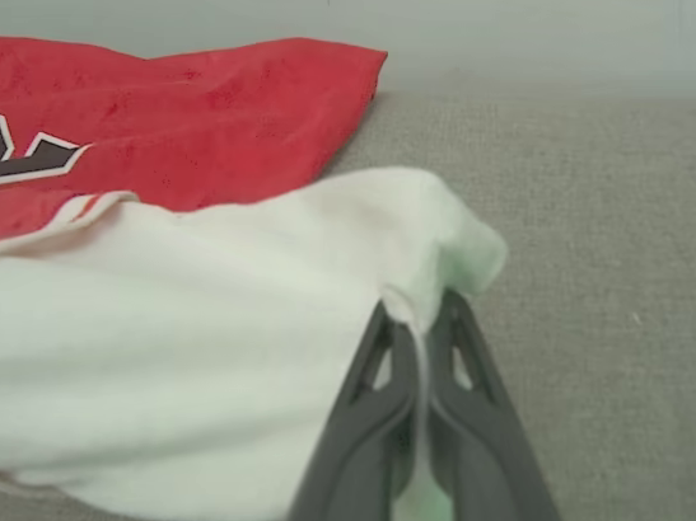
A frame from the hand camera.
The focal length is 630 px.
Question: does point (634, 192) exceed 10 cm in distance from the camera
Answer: Yes.

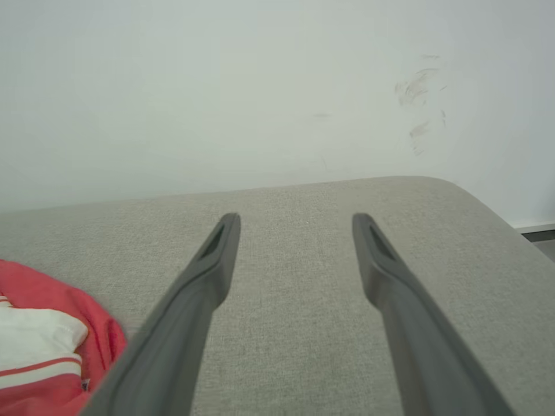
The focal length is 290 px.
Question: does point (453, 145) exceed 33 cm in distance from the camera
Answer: Yes.

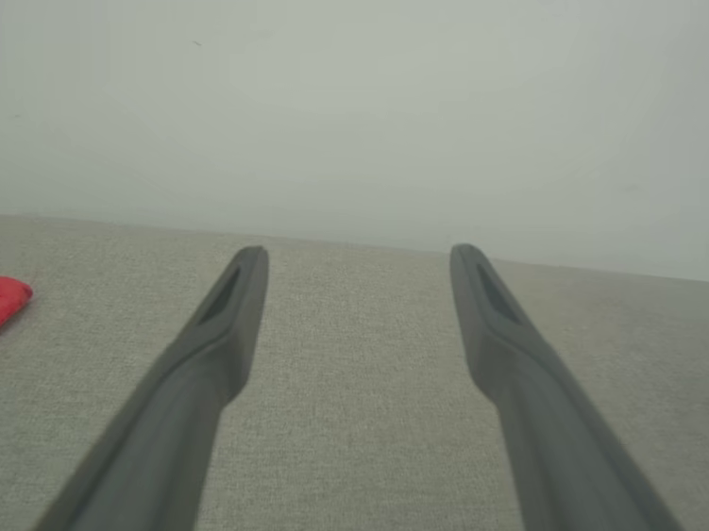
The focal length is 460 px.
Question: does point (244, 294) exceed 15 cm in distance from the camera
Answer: No.

